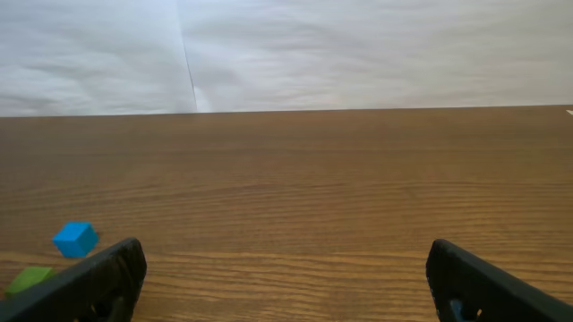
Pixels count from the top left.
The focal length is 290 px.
Which direction of camera yaw, right or left, would bring the blue cube @ [76, 237] closer to the middle of the image?
Answer: Left.
If the robot shifts sideways to the camera's right, does it go away from or toward the blue cube @ [76, 237]?
Answer: Away from.
Which of the image's two halves, right or left, should you print if you want the green cube @ [34, 274] in the print?
Answer: Left.
